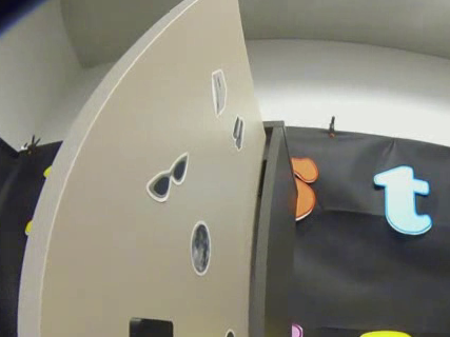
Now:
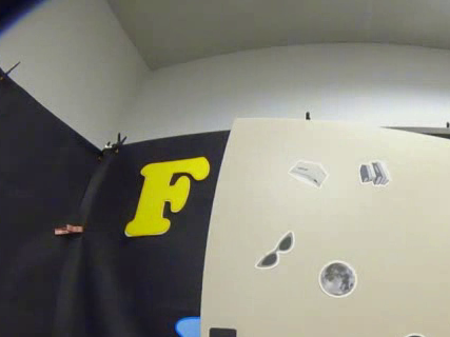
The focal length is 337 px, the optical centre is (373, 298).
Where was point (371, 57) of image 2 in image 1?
[273, 53]
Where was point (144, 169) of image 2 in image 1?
[47, 169]
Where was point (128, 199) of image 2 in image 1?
[30, 199]
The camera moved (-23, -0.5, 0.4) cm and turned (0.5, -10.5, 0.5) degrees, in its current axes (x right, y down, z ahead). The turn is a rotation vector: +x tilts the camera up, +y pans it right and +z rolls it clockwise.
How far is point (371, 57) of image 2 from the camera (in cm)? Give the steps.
Same point in image 1: (273, 53)
Lens distortion: too large to triangulate
Depth ≈ 108.7 cm
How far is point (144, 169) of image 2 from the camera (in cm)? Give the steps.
Same point in image 1: (47, 169)
Lens distortion: too large to triangulate
Depth ≈ 74.7 cm
